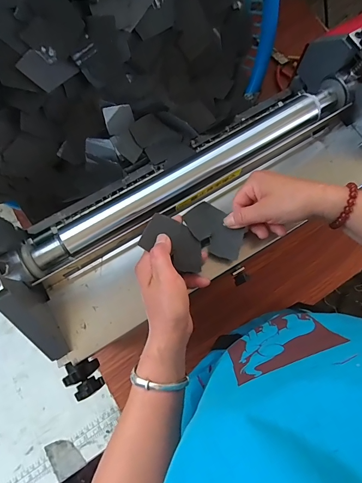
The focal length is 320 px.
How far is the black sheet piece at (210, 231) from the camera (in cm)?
41.0
